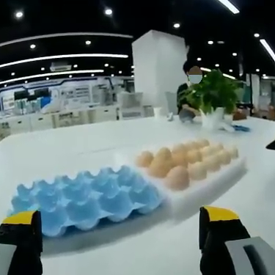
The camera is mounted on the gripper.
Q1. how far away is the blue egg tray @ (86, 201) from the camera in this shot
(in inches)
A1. 8.0 inches or so.

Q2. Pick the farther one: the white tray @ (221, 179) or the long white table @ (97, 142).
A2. I'd go with the long white table.

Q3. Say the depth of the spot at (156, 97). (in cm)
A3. Somewhere near 346.3 centimetres.

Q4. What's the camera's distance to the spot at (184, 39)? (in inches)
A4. I'd estimate 144.2 inches.

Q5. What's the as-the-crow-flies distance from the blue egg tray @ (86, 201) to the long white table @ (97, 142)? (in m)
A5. I'd say 0.435 metres.

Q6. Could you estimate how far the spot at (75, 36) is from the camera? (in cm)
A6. 341.7 centimetres from the camera.

